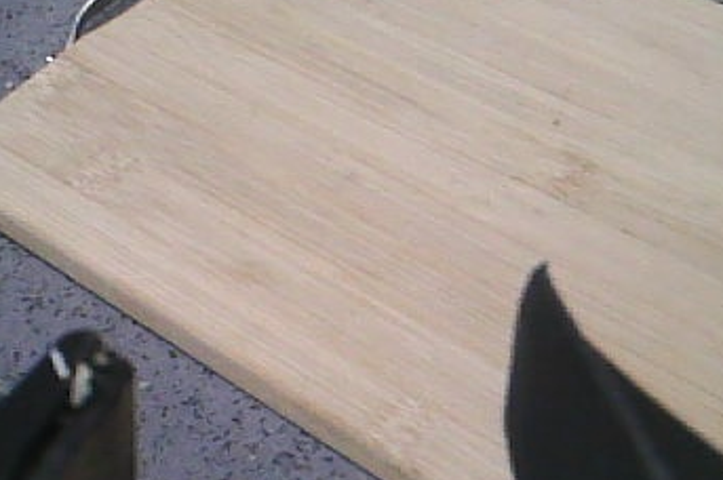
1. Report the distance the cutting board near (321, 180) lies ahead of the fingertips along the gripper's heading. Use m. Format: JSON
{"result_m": 0.224}
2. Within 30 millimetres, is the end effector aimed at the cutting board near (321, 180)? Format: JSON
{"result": false}
